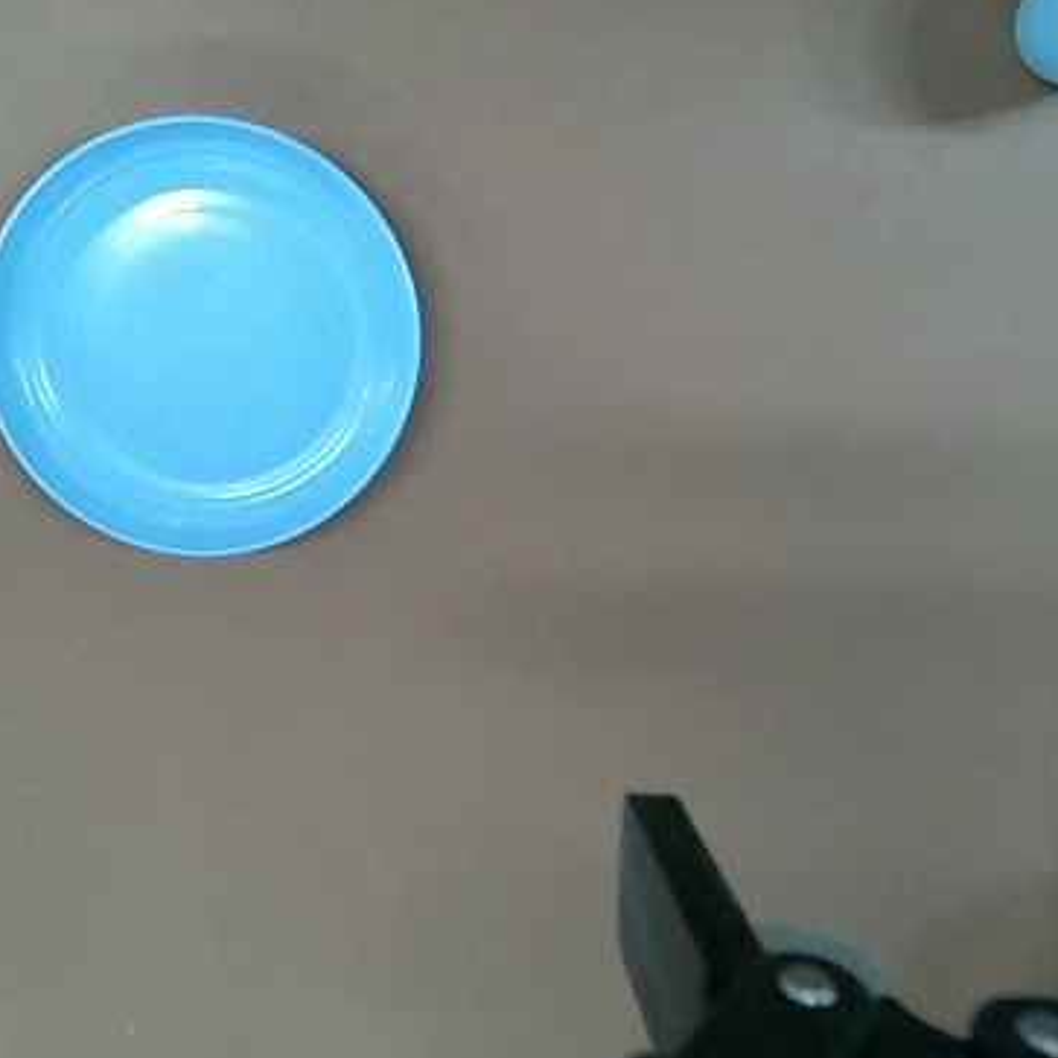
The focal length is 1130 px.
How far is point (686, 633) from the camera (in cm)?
55.3
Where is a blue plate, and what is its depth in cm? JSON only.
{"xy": [199, 336], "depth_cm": 52.3}
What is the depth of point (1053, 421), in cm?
53.5
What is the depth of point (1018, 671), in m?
0.557
